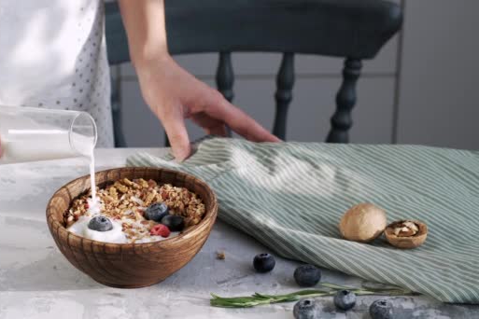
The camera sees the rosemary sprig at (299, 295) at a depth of 88 cm.
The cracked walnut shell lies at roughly 94 cm from the camera.
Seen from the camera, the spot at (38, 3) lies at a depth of 117 cm.
